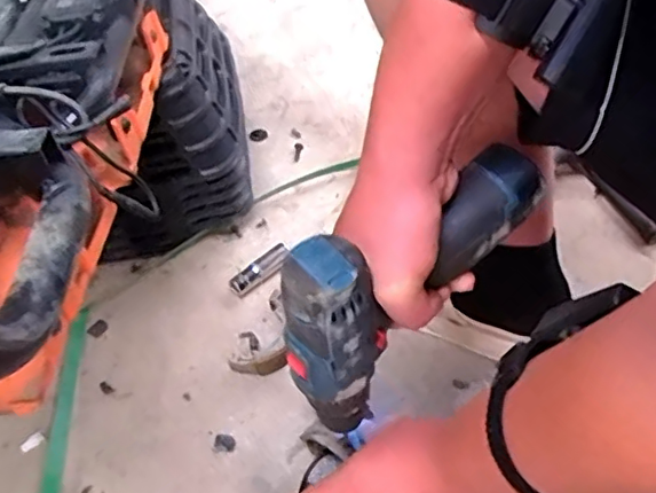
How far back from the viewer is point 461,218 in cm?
40.7

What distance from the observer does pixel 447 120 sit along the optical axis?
357 mm

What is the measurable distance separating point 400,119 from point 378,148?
0.02m

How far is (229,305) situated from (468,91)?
444 millimetres

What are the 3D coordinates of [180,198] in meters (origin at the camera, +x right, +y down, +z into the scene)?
(-0.164, -0.053, 0.729)

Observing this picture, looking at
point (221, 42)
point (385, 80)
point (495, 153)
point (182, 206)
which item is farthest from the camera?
point (221, 42)

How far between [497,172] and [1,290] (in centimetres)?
36.3

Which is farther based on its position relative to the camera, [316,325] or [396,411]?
[396,411]

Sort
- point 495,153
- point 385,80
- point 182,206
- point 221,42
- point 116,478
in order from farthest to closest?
point 221,42, point 182,206, point 116,478, point 495,153, point 385,80

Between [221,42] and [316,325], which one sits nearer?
[316,325]

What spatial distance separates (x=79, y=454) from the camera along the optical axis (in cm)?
60.6

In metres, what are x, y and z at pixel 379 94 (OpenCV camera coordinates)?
(0.028, -0.083, 0.359)

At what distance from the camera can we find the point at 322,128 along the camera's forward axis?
3.142 ft

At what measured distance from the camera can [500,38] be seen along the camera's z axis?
330 mm

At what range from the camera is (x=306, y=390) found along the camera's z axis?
0.41 metres

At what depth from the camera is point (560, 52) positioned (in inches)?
13.78

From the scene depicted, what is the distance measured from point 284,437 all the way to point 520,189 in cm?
33.5

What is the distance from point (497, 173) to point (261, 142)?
0.56 metres

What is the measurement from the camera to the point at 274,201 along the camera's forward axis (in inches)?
32.77

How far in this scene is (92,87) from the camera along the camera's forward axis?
504mm

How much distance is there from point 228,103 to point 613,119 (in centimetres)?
45.8

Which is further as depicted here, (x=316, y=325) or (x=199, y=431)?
(x=199, y=431)

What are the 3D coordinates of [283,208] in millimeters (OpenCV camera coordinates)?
(-57, -49, 832)
